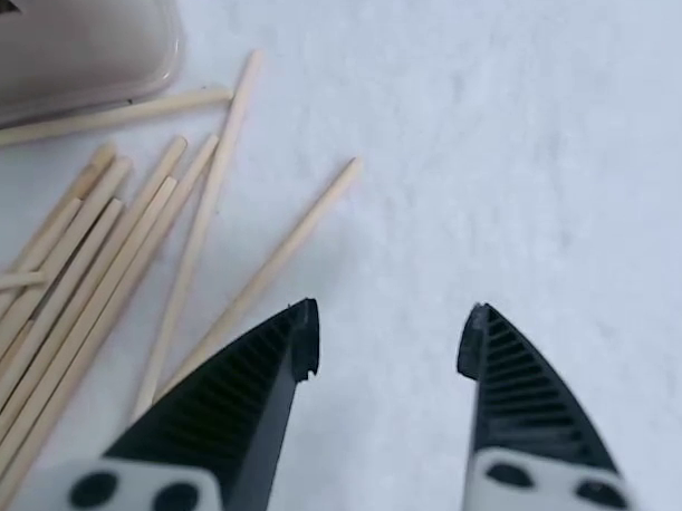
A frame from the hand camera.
[request] Distance, pixel (x=435, y=49) to pixel (x=532, y=244) in m? Use a full sentence.
[reply] In the real scene, pixel (x=435, y=49) and pixel (x=532, y=244) are separated by 0.090m, point to point.
[request] What distance is pixel (x=642, y=151) from the camera at in m? Use a full sentence.
[reply] As far as I can tell, pixel (x=642, y=151) is 0.210m from the camera.
[request] Tell me if pixel (x=584, y=305) is nearer to the camera than 0.14m.
[reply] no
[request] From this vantage point, how far off is pixel (x=96, y=198) in m? Use a full sentence.
[reply] The range from the camera to pixel (x=96, y=198) is 0.191m.
[request] Now find how far pixel (x=642, y=151) is from pixel (x=170, y=192). (Unit: m) Use a full sentence.
[reply] A straight line from pixel (x=170, y=192) to pixel (x=642, y=151) would be 0.191m long.
[request] What is the depth value of pixel (x=170, y=192) in m? Use a full sentence.
[reply] As far as I can tell, pixel (x=170, y=192) is 0.194m from the camera.
[request] quick q: pixel (x=443, y=244) under 0.1m from the cam?
[reply] no
[request] How far is pixel (x=532, y=244) from me, looking through this camera in m? Use a full sentence.
[reply] The distance between the lens and pixel (x=532, y=244) is 0.204m.
